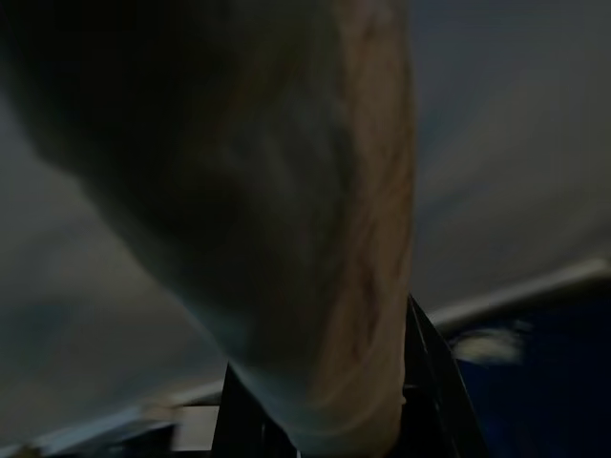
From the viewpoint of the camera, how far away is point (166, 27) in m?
0.075

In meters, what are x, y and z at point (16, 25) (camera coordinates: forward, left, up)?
(0.080, 0.059, 0.041)

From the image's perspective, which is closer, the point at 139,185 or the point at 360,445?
the point at 360,445

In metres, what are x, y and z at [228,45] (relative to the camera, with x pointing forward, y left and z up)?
(0.078, 0.016, 0.037)

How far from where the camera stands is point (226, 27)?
0.252 ft

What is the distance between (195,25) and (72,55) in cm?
2.8

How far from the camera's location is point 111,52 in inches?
3.11

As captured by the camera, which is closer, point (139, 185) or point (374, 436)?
point (374, 436)

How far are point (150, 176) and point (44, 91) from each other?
0.032 m

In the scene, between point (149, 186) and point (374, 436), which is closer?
point (374, 436)

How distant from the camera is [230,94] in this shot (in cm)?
8.1

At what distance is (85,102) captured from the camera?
8.6 centimetres

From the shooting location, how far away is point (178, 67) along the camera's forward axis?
0.256 ft

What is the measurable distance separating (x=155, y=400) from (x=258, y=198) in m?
0.511

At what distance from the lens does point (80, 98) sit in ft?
0.281

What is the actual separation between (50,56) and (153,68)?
0.082 feet

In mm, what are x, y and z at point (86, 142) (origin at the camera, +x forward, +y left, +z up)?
(93, 53, 20)

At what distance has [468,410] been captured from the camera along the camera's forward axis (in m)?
0.070

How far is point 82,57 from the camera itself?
0.081 metres

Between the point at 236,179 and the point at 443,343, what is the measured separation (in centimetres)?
5.4

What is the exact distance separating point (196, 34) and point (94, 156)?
1.63 inches
